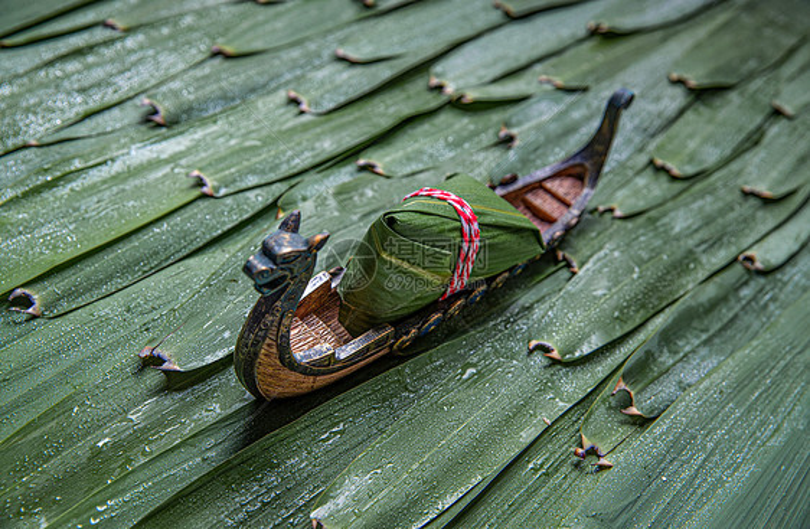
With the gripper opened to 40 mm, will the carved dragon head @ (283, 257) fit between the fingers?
yes
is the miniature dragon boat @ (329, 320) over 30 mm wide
yes
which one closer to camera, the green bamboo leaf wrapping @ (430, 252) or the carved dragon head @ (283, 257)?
the carved dragon head
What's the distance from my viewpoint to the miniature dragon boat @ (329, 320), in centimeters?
38.0 cm
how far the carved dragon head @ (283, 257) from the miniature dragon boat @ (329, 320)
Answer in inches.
2.9 in
